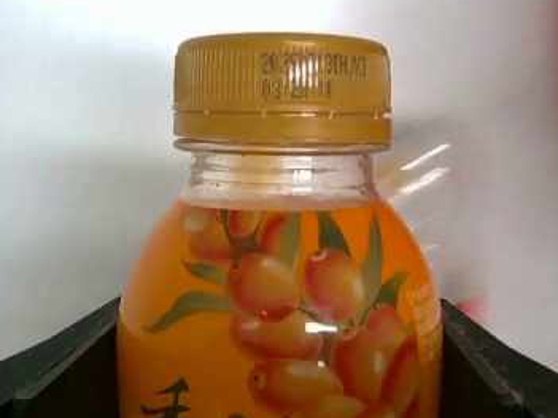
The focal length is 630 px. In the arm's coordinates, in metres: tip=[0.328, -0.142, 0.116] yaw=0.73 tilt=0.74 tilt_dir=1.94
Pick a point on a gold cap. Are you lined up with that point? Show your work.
Gold cap: at (277, 91)
Where the gripper would land, going straight down: (283, 309)
Gap right in the image ≈ -0.011 m
Gap up in the image ≈ 0.050 m
Image right, in the arm's axes = (cos(yaw), sin(yaw)) = (cos(0.73), sin(0.73)) = (0.745, 0.667)
Image up, in the arm's axes = (-sin(yaw), cos(yaw)) = (-0.667, 0.745)
Move = gap right × image right + gap up × image up = -0.011 × (0.745, 0.667) + 0.050 × (-0.667, 0.745) = (-0.042, 0.030) m
Target = tip + move = (0.328, -0.142) + (-0.042, 0.030) = (0.286, -0.112) m
Length of the move = √((-0.042)² + 0.030²) = 0.052 m
Lined up (within 0.02 m)? 0.052 ≥ 0.02, so no
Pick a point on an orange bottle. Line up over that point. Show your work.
Orange bottle: at (280, 332)
Where the gripper would land, going straight down: (283, 309)
Gap right in the image ≈ -0.014 m
Gap up in the image ≈ 0.014 m, after correcting for the viewing angle (in raw pixels, the point is below the landing spot)
Image right, in the arm's axes = (cos(yaw), sin(yaw)) = (cos(0.73), sin(0.73)) = (0.745, 0.667)
Image up, in the arm's axes = (-sin(yaw), cos(yaw)) = (-0.667, 0.745)
Move = gap right × image right + gap up × image up = -0.014 × (0.745, 0.667) + 0.014 × (-0.667, 0.745) = (-0.020, 0.001) m
Target = tip + move = (0.328, -0.142) + (-0.020, 0.001) = (0.308, -0.141) m
Length of the move = √((-0.020)² + 0.001²) = 0.02002 m
Lined up already (within 0.02 m)? 0.02002 ≥ 0.02, so no
